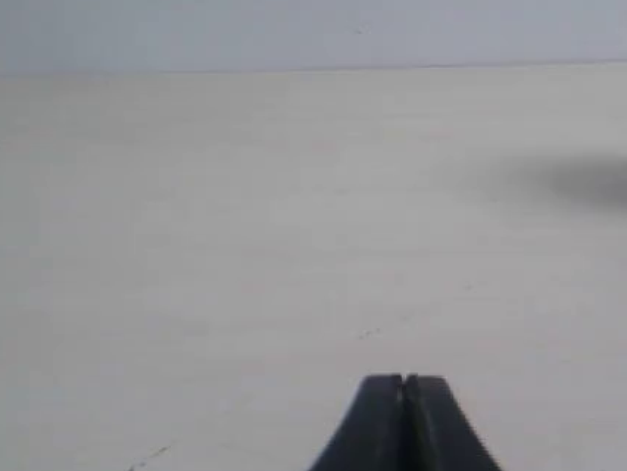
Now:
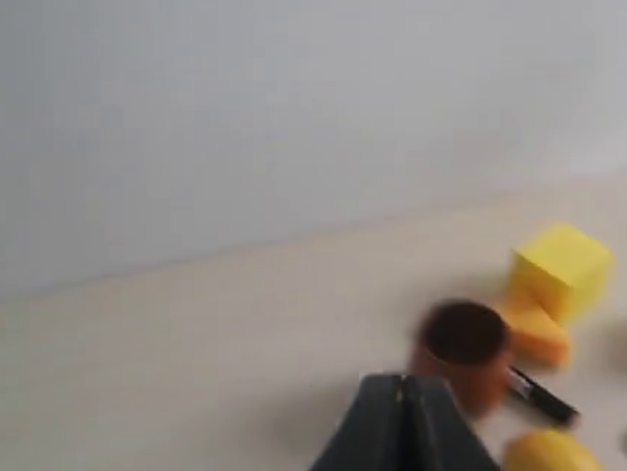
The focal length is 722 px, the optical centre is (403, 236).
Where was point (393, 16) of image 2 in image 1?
out of view
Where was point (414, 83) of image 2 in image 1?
out of view
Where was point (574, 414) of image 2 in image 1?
out of view
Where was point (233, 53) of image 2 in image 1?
out of view
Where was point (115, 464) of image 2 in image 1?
[402, 170]
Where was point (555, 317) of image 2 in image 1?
out of view
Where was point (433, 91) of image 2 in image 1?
out of view
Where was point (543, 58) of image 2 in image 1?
out of view
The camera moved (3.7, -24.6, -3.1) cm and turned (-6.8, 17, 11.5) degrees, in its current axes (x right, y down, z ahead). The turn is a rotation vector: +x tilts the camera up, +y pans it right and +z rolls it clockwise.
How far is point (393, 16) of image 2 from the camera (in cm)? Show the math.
Match in image 1: out of view, so can't triangulate
Depth by eye ≈ 57.1 cm
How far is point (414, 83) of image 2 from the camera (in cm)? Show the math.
Match in image 1: out of view, so can't triangulate
Depth by eye ≈ 62.3 cm
